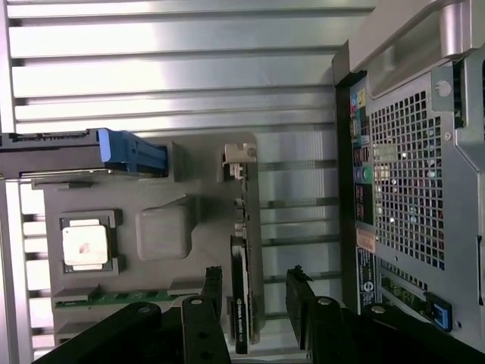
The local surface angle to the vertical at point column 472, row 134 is 88 deg.
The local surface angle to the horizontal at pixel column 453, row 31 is 51 deg.
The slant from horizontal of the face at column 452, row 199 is 88 deg.
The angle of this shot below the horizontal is 88 deg.
